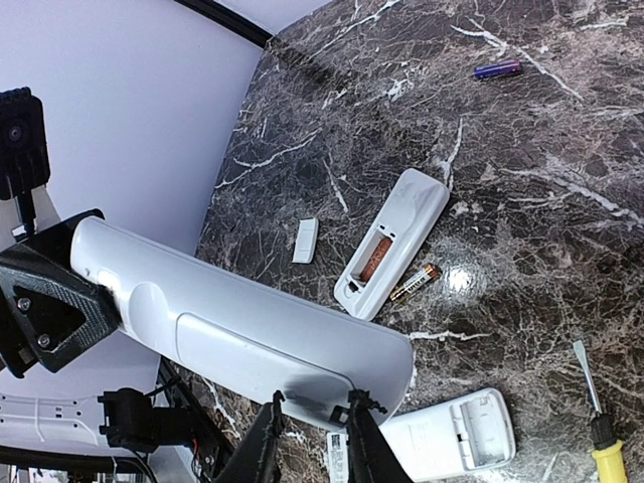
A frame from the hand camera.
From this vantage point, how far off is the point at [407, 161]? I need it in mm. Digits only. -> 302
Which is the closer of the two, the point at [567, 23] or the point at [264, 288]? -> point at [264, 288]
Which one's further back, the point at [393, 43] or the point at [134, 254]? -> point at [393, 43]
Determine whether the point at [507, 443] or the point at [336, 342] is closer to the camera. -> point at [336, 342]
